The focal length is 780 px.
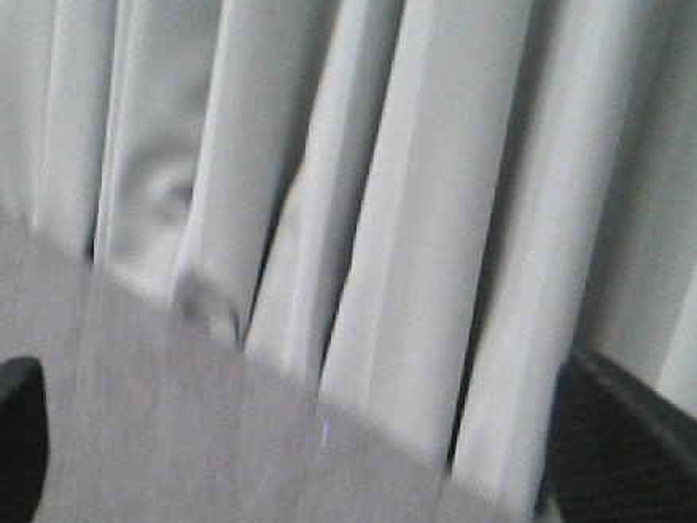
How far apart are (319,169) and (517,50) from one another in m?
0.176

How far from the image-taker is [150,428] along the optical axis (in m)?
0.548

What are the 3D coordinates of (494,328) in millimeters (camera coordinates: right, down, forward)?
(103, 47, 565)

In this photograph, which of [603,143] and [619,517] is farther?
[603,143]

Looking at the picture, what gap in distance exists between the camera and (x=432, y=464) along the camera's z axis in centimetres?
58.7

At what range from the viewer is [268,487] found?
51.6 centimetres

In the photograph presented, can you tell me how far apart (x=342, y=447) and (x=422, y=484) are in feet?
0.203

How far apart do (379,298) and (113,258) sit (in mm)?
316

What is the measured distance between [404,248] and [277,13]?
221 mm

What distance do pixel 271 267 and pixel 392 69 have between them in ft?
0.687

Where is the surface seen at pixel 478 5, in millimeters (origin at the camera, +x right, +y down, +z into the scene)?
(87, -172, 515)

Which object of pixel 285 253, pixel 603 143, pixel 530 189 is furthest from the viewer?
pixel 285 253

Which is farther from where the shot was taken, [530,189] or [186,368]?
[186,368]

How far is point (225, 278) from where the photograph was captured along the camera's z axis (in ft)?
2.240

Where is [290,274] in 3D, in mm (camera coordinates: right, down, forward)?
(-49, 11, 660)

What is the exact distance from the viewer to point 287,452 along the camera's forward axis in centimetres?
55.7

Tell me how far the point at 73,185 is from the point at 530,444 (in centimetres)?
51.4

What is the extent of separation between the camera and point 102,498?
470 mm

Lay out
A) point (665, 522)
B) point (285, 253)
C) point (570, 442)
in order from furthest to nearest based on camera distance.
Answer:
point (285, 253) → point (570, 442) → point (665, 522)

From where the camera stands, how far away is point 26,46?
0.783m

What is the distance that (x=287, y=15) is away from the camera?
24.51 inches

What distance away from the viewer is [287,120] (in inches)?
25.67

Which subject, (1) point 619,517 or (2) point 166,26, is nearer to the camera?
(1) point 619,517
